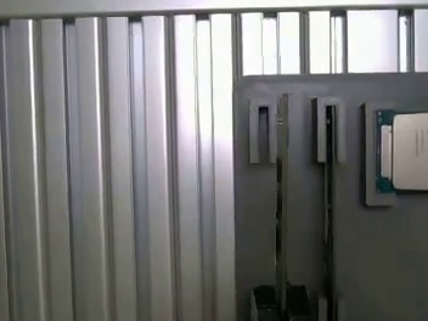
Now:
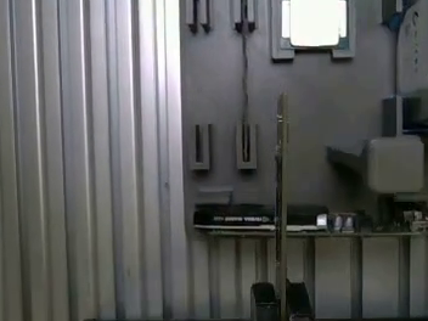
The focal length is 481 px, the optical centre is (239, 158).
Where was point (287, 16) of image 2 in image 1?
[388, 148]
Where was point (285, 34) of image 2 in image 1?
[384, 173]
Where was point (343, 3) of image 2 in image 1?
out of view
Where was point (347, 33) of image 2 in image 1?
out of view
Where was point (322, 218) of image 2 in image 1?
out of view
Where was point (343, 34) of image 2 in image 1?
out of view
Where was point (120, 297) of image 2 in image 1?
out of view
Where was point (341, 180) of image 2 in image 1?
out of view
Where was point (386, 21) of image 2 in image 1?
out of view
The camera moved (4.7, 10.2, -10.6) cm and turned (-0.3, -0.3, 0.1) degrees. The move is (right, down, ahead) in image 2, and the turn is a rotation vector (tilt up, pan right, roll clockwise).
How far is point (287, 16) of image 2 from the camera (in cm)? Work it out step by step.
In image 1: (388, 148)
Lens distortion: small
Without the rotation = (388, 148) rotated by (0.3, 0.3, -0.1) degrees = (391, 145)
Disparity in y = 145 − 16 = 129 px
Pixels from centre = 145 − 158 = -13 px
Depth = (focal length × move down − pixels from centre × move ahead) ÷ disparity = (481 × 10.2 − (-13) × (-10.6)) ÷ 129 = (4906.2 − 137.8) ÷ 129 = 4768.4 ÷ 129 = 37.0 cm
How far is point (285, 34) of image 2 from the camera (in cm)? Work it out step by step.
In image 1: (384, 173)
Lens distortion: small
Without the rotation = (384, 173) rotated by (0.3, 0.3, -0.1) degrees = (387, 170)
Disparity in y = 170 − 34 = 136 px
Pixels from centre = 170 − 158 = 12 px
Depth = (focal length × move down − pixels from centre × move ahead) ÷ disparity = (481 × 10.2 − 12 × (-10.6)) ÷ 136 = (4906.2 − (-127.2)) ÷ 136 = 5033.4 ÷ 136 = 37.0 cm
